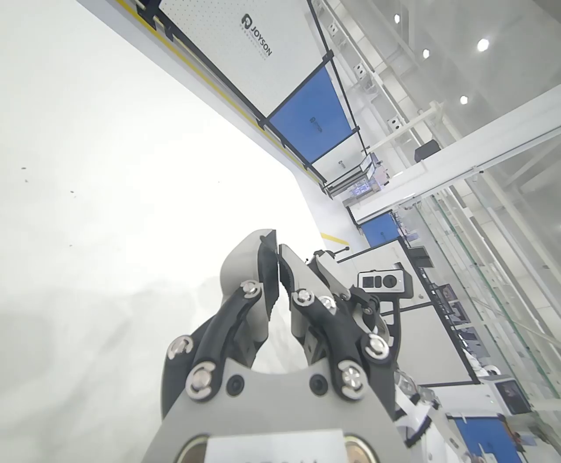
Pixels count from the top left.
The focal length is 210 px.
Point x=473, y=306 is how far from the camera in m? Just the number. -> 4.17
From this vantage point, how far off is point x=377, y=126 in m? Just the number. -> 4.93
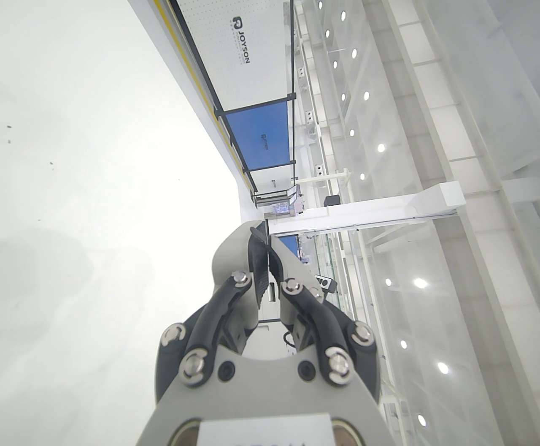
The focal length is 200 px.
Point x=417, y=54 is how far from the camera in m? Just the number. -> 3.38
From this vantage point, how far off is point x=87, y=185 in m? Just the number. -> 0.18
